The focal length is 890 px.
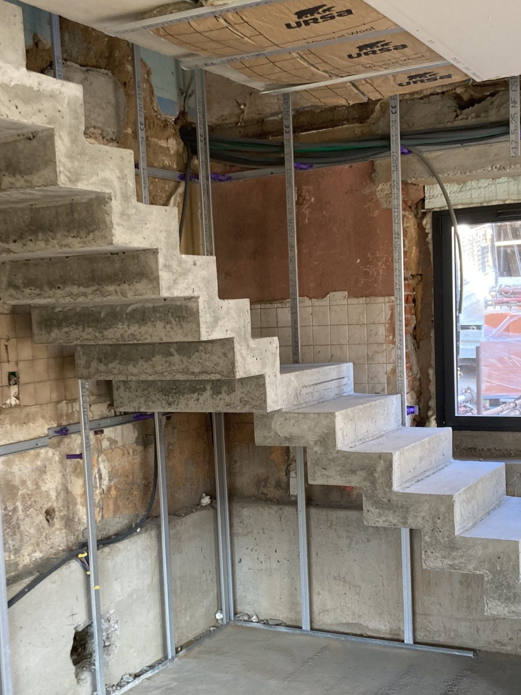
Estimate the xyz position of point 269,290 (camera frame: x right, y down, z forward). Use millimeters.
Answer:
(56, -329, 5266)

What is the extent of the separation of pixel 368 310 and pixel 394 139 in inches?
35.7

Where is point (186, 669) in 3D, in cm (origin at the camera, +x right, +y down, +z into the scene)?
(-40, 171, 462)

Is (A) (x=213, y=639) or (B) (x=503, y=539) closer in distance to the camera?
(B) (x=503, y=539)

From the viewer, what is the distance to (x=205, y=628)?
5145 mm

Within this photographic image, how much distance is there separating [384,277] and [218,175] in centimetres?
122

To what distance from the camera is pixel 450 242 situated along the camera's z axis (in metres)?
4.96

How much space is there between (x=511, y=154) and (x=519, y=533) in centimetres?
195

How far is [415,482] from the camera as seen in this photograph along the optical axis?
4.03 meters

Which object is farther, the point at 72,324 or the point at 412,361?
the point at 412,361

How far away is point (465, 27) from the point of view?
3.29 m

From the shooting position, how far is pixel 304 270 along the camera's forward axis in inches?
203

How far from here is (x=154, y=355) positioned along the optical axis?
13.1ft

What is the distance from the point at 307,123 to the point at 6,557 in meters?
2.91

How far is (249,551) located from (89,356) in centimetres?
177

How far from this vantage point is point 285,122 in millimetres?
4837

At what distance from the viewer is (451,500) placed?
3.72 meters

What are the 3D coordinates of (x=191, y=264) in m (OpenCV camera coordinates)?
(-0.27, -0.32, 3.51)

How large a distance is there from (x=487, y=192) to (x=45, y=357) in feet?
7.97

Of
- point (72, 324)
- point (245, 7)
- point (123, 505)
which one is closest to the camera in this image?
point (245, 7)

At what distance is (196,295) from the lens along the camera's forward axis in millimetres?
3545

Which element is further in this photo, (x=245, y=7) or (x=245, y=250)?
(x=245, y=250)

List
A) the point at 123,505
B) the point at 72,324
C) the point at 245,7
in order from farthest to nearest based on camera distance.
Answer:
the point at 123,505, the point at 72,324, the point at 245,7
